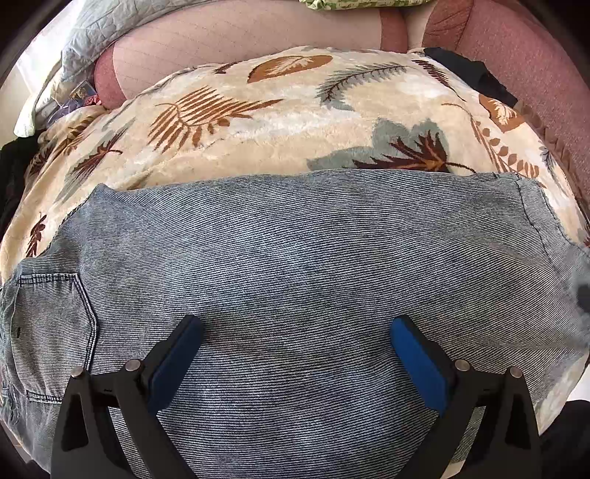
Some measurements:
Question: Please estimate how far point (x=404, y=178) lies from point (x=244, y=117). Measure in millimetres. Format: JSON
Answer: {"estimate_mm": 156}

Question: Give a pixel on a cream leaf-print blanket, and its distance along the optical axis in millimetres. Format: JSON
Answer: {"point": [257, 122], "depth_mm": 182}

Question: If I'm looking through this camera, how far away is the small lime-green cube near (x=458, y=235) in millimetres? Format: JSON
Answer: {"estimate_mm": null}

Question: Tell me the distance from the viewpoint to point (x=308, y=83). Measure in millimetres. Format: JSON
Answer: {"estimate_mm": 220}

